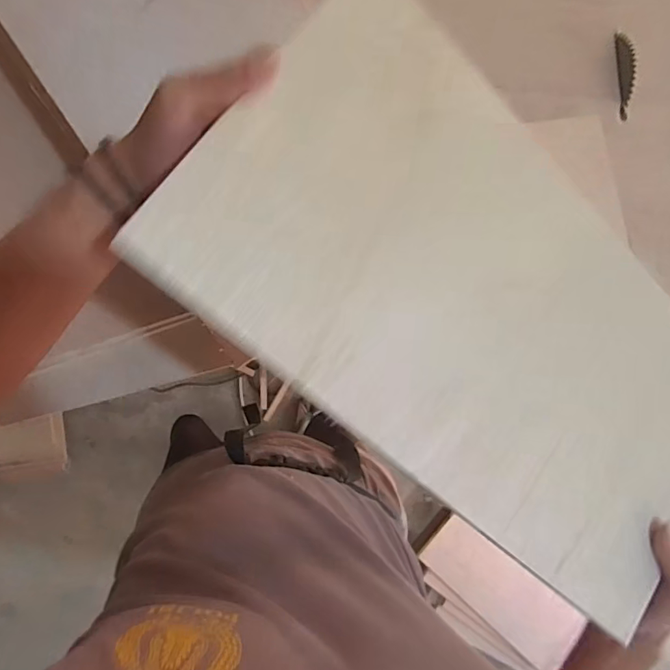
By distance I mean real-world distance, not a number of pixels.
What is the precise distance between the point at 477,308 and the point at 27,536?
4.980 feet

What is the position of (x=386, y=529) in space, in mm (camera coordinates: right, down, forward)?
(48, 187, 448)

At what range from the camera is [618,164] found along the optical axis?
0.818m

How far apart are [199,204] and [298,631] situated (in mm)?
239

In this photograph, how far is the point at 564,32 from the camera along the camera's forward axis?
2.768 feet

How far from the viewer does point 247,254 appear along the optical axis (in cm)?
28.5

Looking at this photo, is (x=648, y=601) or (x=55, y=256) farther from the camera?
(x=648, y=601)

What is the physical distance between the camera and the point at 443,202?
1.113 ft

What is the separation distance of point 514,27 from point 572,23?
9.2 cm

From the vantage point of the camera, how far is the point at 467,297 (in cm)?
35.1

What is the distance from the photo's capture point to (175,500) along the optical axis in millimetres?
464

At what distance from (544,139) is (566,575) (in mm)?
616

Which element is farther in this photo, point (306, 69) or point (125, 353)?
point (125, 353)

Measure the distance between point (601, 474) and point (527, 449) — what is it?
8.3 cm

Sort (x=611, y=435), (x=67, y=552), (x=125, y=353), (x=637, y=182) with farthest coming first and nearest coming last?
(x=67, y=552)
(x=637, y=182)
(x=125, y=353)
(x=611, y=435)

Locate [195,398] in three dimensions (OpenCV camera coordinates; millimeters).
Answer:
(-467, 215, 1541)

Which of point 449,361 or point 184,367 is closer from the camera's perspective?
point 449,361

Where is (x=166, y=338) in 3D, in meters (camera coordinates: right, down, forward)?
(-0.209, 0.006, 0.568)

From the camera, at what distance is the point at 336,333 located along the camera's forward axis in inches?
12.03

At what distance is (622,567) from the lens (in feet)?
1.323

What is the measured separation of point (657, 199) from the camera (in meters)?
0.830

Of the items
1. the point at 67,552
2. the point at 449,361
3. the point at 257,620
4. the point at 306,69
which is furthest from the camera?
the point at 67,552

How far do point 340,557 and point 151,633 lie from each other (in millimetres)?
145
